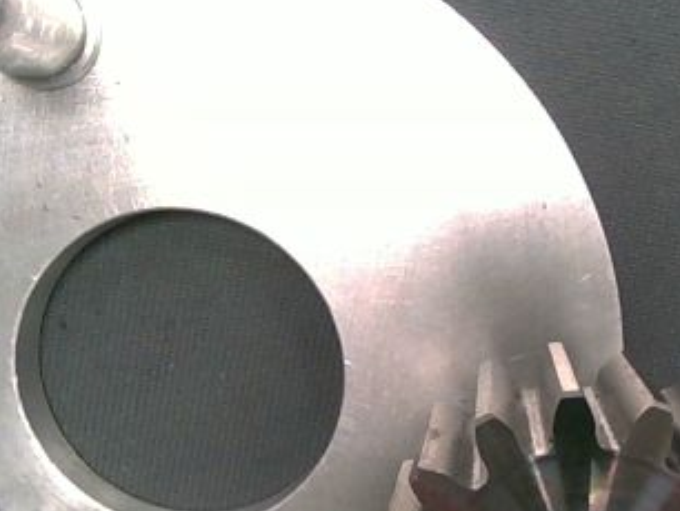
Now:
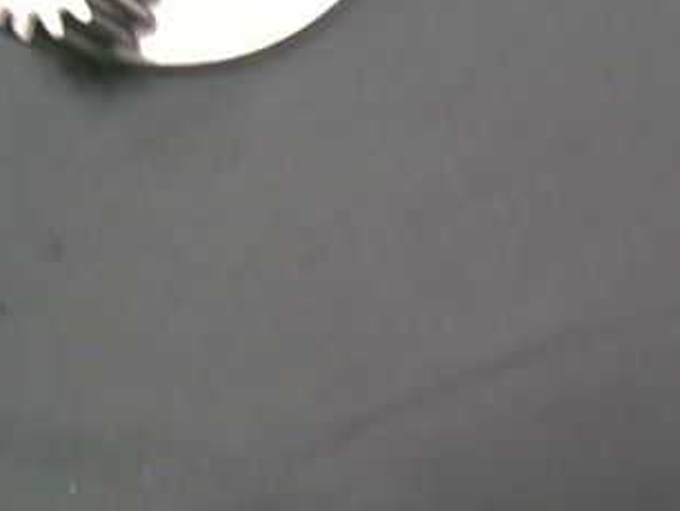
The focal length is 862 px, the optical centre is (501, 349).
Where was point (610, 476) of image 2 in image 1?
out of view
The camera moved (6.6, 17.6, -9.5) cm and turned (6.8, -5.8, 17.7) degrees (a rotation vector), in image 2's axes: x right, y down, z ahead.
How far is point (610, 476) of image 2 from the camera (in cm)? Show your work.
Match in image 1: out of view, so can't triangulate
Depth ≈ 24.1 cm
